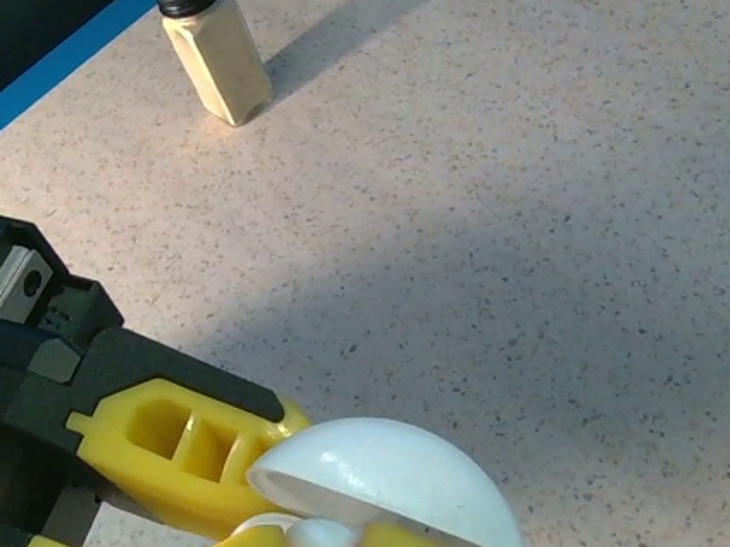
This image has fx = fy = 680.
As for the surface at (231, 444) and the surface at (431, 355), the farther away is the surface at (431, 355).
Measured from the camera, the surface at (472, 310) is 37.3 cm away.
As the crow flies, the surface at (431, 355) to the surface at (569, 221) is 11.2 cm.
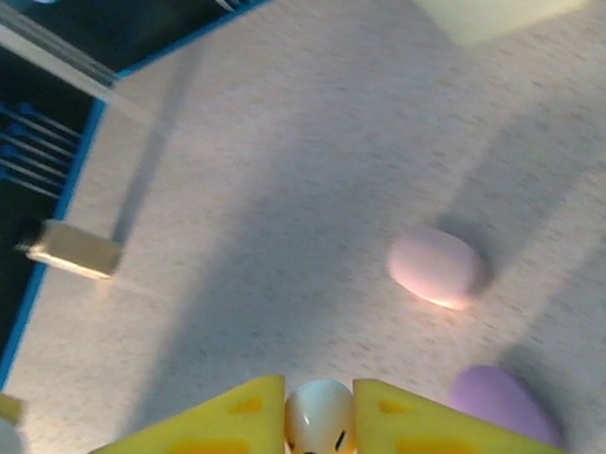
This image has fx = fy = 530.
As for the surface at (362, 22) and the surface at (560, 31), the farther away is the surface at (362, 22).
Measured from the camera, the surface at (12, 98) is 80.3 cm away.
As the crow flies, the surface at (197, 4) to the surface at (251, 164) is 31.1 cm.
